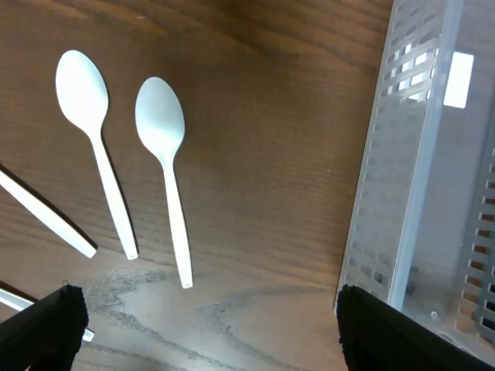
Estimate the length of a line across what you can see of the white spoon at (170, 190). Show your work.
True size ~ 17.1 cm
Opposite edges: (152, 77), (187, 286)
Apparent size = sqrt((187 - 152)**2 + (286 - 77)**2) = 212 px
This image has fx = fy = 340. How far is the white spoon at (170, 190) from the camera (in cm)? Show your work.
Distance = focal length * true size / apparent size = 340 * 17.1 / 212 = 27.4 cm
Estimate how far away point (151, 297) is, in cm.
27.3
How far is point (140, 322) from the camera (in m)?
0.273
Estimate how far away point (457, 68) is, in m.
0.283
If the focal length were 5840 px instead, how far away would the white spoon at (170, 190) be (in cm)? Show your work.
Distance = focal length * true size / apparent size = 5840 * 17.1 / 212 = 471.1 cm
